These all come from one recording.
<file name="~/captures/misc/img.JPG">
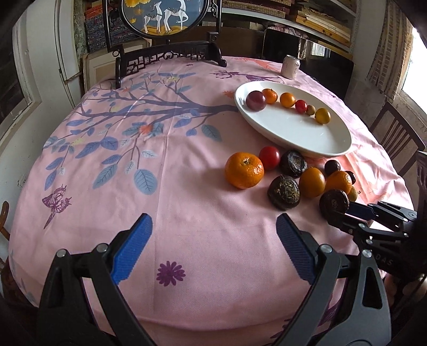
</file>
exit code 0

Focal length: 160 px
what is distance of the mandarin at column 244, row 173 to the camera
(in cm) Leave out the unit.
17.5
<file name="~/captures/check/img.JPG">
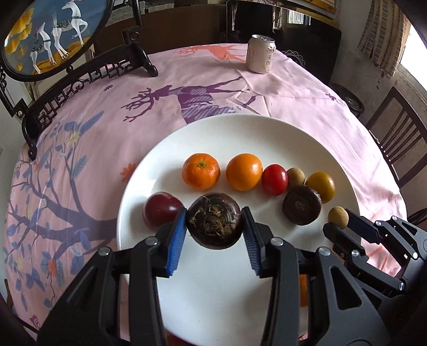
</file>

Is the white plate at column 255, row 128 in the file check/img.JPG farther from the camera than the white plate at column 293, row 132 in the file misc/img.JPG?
no
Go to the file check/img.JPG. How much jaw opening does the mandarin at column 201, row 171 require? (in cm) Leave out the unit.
3.7
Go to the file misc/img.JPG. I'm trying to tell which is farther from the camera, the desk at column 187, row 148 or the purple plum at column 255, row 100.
purple plum
